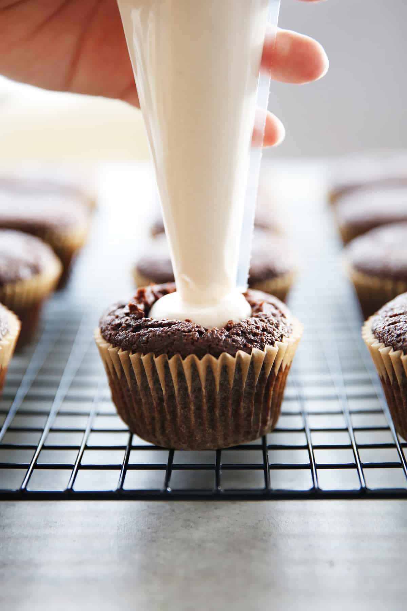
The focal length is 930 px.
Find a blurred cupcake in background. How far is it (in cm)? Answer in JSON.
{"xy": [261, 271], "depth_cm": 40.6}
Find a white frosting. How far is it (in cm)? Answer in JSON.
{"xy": [202, 311], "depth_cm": 30.8}
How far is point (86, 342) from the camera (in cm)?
41.1
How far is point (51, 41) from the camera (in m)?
0.360
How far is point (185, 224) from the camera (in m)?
0.296
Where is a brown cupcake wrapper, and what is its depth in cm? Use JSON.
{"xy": [199, 393], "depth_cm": 30.6}
